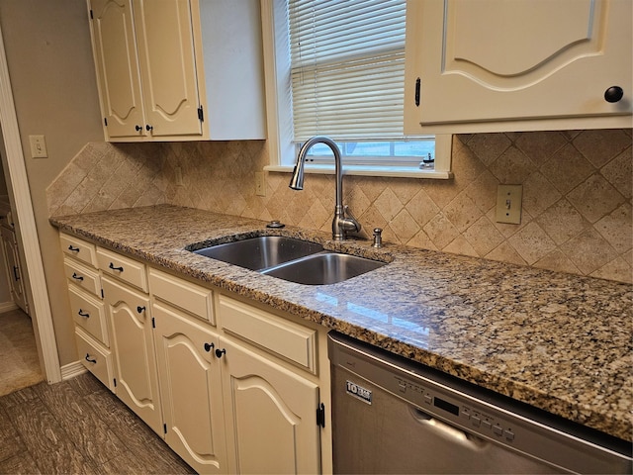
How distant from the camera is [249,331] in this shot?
1252mm

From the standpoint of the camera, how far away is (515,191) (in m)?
1.27

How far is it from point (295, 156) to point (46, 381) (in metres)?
1.87

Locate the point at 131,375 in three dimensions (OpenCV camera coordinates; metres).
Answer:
(-0.84, 0.63, 2.00)

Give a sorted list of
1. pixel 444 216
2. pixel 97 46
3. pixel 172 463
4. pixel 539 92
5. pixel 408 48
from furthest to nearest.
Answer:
pixel 97 46, pixel 172 463, pixel 444 216, pixel 408 48, pixel 539 92

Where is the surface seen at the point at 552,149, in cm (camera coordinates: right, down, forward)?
(64, -24, 119)

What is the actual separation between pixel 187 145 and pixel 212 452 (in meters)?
1.61

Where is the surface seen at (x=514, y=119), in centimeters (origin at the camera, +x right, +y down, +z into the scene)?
(42, -25, 94)

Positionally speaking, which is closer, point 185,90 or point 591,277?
point 591,277

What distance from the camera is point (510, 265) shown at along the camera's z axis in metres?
1.30

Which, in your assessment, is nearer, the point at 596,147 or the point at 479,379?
the point at 479,379

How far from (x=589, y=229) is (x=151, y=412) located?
180 centimetres

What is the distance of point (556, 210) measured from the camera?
3.97ft

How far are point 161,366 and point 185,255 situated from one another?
52cm

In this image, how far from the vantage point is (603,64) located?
80 centimetres

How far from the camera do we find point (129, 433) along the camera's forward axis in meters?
2.02

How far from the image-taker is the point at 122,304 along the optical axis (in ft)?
6.31

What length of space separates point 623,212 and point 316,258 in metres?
0.92

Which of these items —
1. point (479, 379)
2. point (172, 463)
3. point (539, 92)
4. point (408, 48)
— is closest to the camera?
point (479, 379)

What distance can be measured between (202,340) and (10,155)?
4.90ft

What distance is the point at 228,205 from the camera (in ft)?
7.52

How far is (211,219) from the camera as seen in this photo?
219cm

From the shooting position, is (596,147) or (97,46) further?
(97,46)
